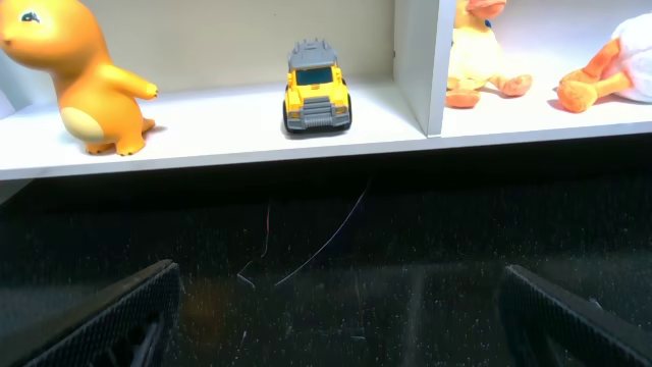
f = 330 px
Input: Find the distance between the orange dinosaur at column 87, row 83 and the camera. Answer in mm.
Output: Approx. 276 mm
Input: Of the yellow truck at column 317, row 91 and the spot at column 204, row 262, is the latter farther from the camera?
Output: Yes
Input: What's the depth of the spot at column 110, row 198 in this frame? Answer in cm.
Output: Approx. 43.1 cm
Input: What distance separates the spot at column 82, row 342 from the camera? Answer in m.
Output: Approx. 0.066 m
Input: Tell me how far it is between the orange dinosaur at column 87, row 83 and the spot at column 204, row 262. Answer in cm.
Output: Approx. 18.7 cm
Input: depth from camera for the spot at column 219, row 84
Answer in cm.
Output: Approx. 46.7 cm
